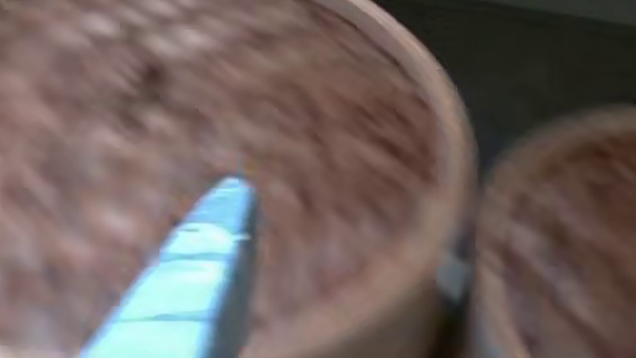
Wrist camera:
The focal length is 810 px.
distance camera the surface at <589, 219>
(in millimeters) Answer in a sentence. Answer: The range from the camera to the surface at <589, 219> is 408 millimeters.
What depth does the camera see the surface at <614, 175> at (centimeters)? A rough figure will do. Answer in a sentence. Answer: In this image, the depth of the surface at <614, 175> is roughly 43 centimeters.
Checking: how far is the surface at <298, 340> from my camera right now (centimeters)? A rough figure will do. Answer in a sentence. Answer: The estimated depth of the surface at <298, 340> from the camera is 28 centimeters.
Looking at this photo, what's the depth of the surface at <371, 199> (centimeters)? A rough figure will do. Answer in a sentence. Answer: Relative to the camera, the surface at <371, 199> sits at a depth of 34 centimeters.
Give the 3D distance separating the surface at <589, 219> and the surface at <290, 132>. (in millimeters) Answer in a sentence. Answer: The surface at <589, 219> and the surface at <290, 132> sit about 166 millimeters from each other.
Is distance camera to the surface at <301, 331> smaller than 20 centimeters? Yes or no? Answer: No.
